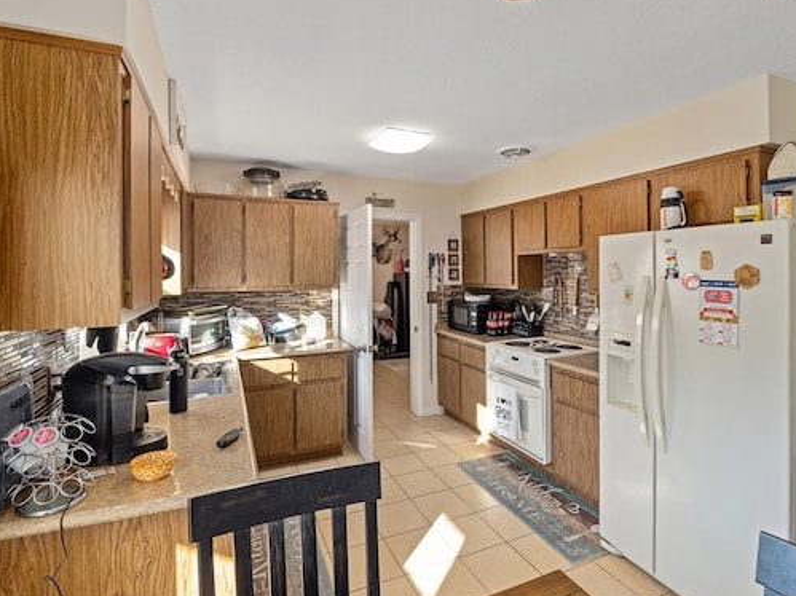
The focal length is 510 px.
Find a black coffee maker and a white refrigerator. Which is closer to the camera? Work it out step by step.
Black coffee maker: pixel (117, 402), depth: about 160.3 cm
White refrigerator: pixel (732, 396), depth: about 187.7 cm
Compare the depths: 160.3 < 187.7
Answer: black coffee maker
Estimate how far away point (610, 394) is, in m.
2.395
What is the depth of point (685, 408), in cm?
203.0
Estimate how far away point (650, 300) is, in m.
2.167
